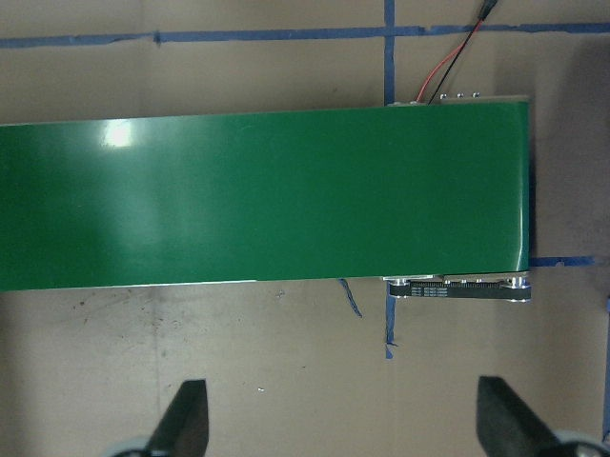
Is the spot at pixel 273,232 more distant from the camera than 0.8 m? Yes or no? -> no
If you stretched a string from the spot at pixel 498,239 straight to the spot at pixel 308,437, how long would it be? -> roughly 0.292 m
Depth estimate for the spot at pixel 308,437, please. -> roughly 0.486 m
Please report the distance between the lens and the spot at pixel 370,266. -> roughly 0.395 m
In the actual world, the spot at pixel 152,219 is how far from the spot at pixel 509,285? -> roughly 0.325 m
